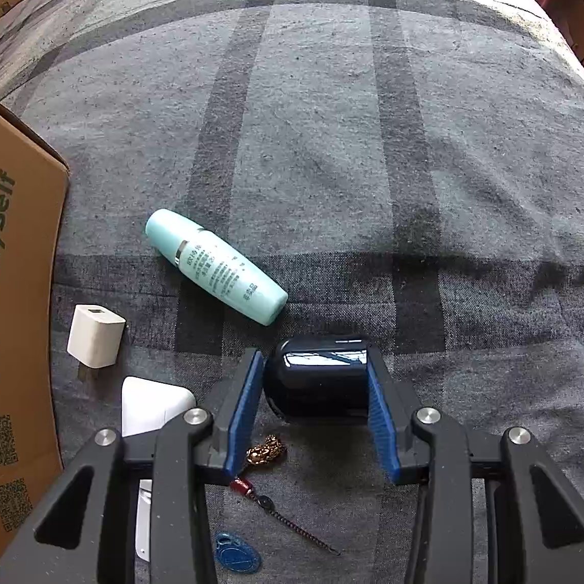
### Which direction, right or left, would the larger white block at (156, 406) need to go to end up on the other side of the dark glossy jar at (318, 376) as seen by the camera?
right

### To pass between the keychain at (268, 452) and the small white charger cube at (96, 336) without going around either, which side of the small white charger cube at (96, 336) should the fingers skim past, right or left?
right

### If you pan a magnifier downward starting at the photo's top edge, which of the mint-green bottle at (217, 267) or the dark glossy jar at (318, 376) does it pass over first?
the mint-green bottle

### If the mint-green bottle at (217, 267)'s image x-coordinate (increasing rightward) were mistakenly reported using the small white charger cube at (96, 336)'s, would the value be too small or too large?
too small

